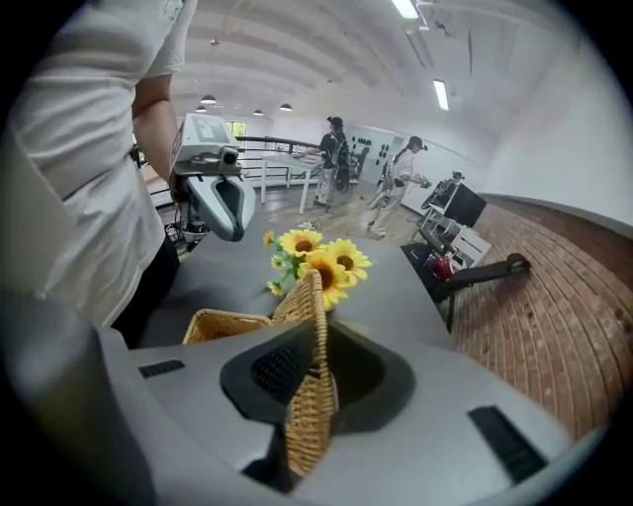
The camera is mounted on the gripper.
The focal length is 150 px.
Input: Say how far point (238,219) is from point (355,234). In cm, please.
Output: 223.2
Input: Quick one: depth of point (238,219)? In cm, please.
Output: 16.5
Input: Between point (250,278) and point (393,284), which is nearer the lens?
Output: point (250,278)
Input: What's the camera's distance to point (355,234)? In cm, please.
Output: 229.2
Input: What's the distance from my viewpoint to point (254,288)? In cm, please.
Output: 35.1
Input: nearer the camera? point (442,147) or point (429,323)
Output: point (429,323)
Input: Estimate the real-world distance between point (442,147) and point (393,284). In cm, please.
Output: 488.3
